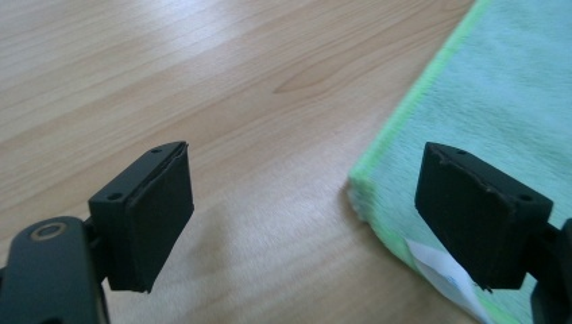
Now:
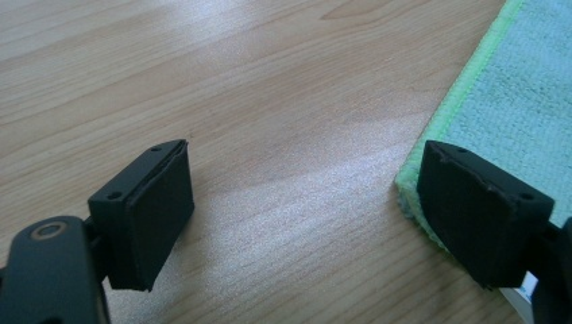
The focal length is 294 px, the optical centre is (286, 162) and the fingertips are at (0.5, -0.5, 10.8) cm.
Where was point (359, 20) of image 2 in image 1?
[309, 92]
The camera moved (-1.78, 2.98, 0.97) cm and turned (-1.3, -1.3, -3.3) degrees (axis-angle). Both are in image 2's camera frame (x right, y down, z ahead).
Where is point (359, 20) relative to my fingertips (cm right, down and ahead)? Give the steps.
Same point in image 1: (309, 92)
Lens distortion: small
With the camera's turn undone = (309, 92) rotated by (1.3, 1.3, 3.3) degrees = (320, 86)
Disparity in y = 86 - 20 = 66 px
Pixels from centre = 86 - 162 = -76 px
Depth = (focal length · move down - pixels from centre · move ahead) / disparity = (294 · 2.98 - (-76) · 0.97) / 66 = (876.12 - (-73.72)) / 66 = 949.84 / 66 = 14.4 cm
Right of the camera = (x - centre x) · depth / focal length = (359 - 286) · 14.4 / 294 = 3.6 cm
Down from the camera = (y - centre y) · depth / focal length = (20 - 162) · 14.4 / 294 = -7.0 cm
From the fingertips = (right, down, depth) - fingertips = (3.6, -7.0, 14.4) - (0.5, -0.5, 10.8) = (3.1, -6.5, 3.6) cm
Between the fingers? no
